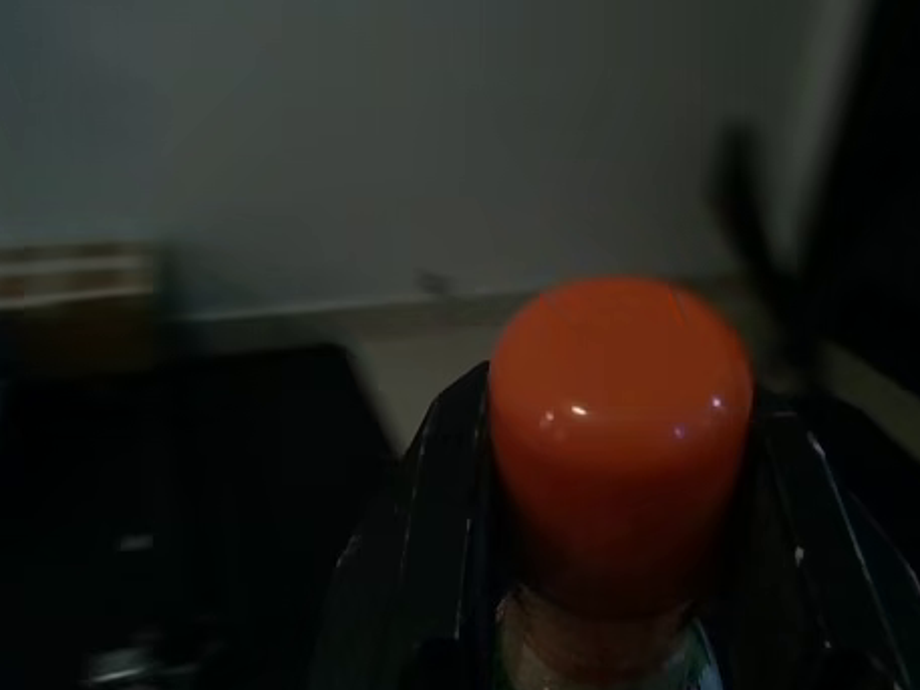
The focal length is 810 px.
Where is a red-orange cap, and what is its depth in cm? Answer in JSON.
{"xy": [623, 383], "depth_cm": 7.4}
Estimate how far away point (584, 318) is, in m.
0.08
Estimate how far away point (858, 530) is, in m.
0.07
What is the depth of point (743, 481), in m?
0.08
